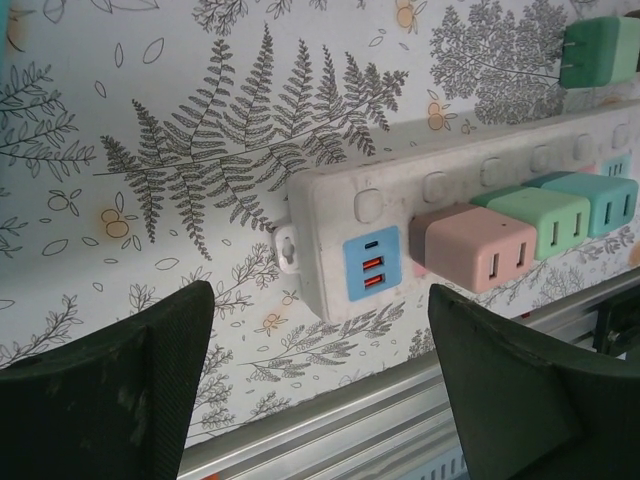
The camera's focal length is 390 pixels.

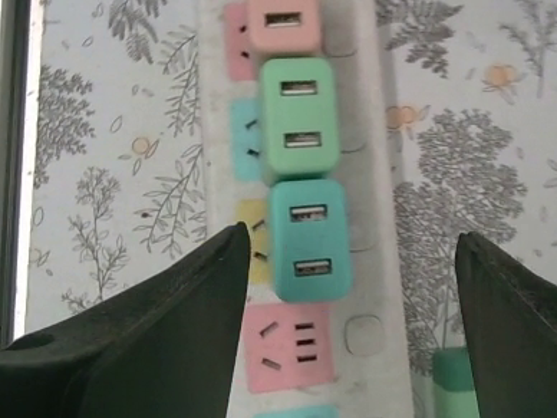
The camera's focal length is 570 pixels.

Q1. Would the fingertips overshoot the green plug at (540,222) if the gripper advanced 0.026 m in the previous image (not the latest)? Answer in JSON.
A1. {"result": false}

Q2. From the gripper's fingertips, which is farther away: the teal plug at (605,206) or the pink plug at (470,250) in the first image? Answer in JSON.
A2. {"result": "teal plug"}

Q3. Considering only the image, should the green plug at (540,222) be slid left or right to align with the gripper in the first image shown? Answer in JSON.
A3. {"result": "left"}

